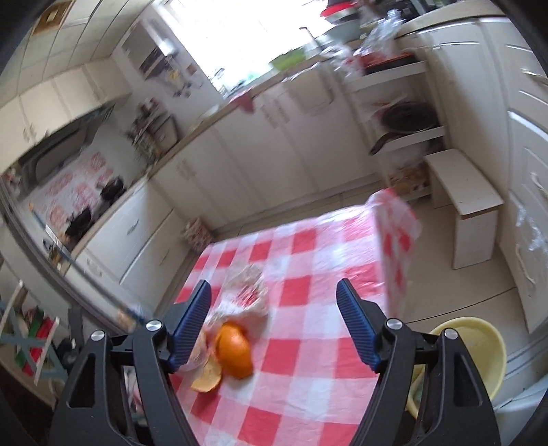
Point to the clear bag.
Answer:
(244, 292)

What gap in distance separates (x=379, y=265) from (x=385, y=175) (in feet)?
2.364

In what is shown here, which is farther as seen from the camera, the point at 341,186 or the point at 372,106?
the point at 341,186

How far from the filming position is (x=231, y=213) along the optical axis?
5.049ft

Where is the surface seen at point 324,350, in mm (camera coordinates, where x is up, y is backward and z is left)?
(-156, -236, -65)

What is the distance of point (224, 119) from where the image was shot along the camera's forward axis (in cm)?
105.1

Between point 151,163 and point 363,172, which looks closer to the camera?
point 363,172

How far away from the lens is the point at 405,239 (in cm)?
47.9

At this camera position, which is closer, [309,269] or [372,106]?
[309,269]

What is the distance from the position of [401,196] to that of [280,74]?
2.668 ft

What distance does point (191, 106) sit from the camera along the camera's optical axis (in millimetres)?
1518

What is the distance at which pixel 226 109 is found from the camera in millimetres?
1005

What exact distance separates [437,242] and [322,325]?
27.33 inches

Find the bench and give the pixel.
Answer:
[467,182]

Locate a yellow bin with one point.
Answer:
(479, 350)

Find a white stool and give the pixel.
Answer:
(465,202)

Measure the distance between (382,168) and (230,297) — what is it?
0.819 metres

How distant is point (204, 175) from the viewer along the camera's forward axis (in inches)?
53.26

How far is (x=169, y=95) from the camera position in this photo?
1451 millimetres

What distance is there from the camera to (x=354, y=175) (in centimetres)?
109.8

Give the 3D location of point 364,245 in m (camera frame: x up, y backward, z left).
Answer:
(-0.026, -0.327, -0.150)
